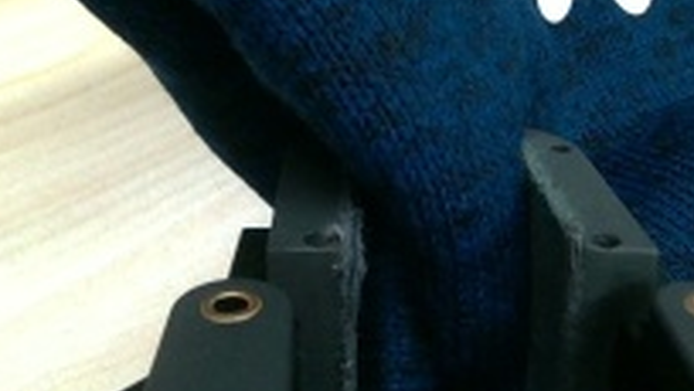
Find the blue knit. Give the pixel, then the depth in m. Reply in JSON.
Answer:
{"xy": [597, 56], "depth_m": 0.113}

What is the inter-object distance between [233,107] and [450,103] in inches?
1.21

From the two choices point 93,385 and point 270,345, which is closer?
point 270,345

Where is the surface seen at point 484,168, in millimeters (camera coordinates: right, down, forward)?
(16, -3, 87)

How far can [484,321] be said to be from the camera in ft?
0.29

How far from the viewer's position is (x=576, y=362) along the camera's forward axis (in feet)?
0.25

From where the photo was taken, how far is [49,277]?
22.9 centimetres

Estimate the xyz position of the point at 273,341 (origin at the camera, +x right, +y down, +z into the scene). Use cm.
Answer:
(-0.6, 1.3, 6.5)

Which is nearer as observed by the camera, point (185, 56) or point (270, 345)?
point (270, 345)

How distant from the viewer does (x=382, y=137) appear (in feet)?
0.27

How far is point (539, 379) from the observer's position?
8.6 cm

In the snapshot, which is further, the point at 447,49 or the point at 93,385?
the point at 93,385

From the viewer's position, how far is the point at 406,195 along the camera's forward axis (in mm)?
84

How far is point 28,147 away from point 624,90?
0.660ft

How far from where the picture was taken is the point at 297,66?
0.08 metres

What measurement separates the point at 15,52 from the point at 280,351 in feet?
0.79

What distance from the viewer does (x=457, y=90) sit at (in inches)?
3.34

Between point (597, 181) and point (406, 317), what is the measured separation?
0.03 meters
